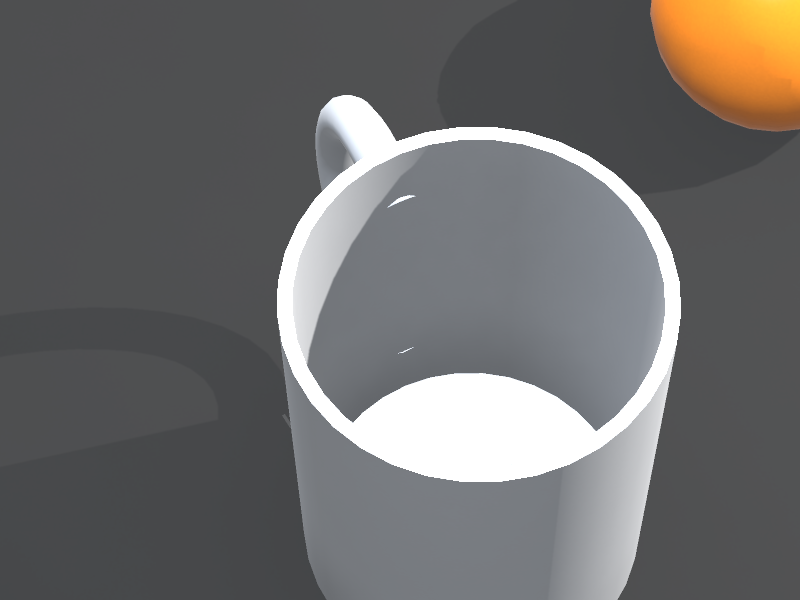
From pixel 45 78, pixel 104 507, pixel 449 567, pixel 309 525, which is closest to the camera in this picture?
pixel 449 567

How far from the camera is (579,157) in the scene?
475mm

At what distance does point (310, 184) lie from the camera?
599mm

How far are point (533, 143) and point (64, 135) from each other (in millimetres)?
172

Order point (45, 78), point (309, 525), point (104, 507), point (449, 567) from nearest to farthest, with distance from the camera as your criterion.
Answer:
point (449, 567) → point (309, 525) → point (104, 507) → point (45, 78)

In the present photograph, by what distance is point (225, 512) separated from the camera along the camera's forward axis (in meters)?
0.56

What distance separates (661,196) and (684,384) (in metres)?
0.05

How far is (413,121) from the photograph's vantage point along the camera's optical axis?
60.8 centimetres

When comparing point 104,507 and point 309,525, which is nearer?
point 309,525

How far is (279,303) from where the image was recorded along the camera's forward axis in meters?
0.46

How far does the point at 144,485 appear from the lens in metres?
0.56

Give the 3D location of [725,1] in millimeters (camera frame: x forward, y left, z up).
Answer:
(562, -77, 70)

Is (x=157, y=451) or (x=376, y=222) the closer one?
(x=376, y=222)

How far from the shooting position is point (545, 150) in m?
0.48

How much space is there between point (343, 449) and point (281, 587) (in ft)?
0.34

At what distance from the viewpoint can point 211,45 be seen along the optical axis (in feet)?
2.03

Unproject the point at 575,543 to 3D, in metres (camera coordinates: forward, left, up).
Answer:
(0.482, -0.035, -0.049)

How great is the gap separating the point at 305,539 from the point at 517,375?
0.211 feet

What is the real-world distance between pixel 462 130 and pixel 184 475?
0.423ft

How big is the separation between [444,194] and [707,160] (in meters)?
0.13

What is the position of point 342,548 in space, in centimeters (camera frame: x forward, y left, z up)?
(50.1, 1.2, -5.2)

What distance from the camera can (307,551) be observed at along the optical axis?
0.55 metres

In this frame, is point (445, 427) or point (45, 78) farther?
point (45, 78)
